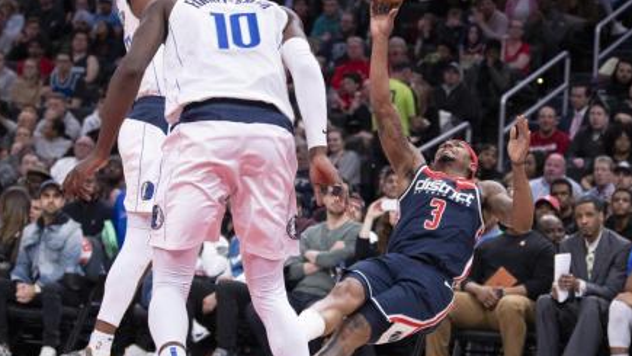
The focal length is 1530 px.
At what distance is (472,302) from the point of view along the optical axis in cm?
1135

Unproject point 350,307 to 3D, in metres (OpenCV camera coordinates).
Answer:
(0.16, 0.61, 7.19)

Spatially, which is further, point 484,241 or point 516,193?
point 484,241

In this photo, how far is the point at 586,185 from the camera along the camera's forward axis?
13277 mm

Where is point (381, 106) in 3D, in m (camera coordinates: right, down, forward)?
(0.34, -0.37, 7.95)

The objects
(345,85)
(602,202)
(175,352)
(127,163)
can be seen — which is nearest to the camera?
(175,352)

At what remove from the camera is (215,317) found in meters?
12.3

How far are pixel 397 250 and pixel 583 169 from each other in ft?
21.4

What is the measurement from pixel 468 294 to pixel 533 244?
24.2 inches

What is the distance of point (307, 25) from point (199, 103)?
12.6 m

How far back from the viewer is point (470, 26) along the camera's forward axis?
17.0 m

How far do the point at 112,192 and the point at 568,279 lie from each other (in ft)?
15.8

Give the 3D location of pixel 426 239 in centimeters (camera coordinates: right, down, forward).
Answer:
(55, 31, 766)

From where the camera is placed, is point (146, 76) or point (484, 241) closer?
point (146, 76)

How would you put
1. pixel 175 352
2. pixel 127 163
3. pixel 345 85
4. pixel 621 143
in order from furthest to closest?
pixel 345 85 > pixel 621 143 > pixel 127 163 > pixel 175 352

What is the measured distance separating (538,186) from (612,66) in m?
2.95

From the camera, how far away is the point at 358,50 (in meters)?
16.7

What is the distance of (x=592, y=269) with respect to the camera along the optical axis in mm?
11212

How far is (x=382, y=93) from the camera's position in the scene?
787 cm

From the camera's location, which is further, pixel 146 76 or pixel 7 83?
pixel 7 83

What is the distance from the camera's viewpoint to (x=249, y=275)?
585 centimetres

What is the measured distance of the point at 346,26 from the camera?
17361mm

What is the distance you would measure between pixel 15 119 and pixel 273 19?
41.7ft
